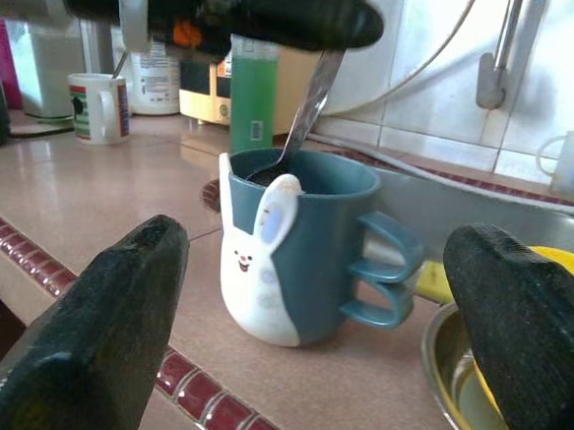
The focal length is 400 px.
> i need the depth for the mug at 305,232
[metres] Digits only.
0.173
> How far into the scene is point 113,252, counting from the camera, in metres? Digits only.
0.074
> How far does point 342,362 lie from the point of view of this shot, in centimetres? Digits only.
20.9
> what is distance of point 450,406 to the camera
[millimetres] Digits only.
157
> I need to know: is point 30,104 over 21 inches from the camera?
yes
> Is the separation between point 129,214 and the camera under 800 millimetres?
yes
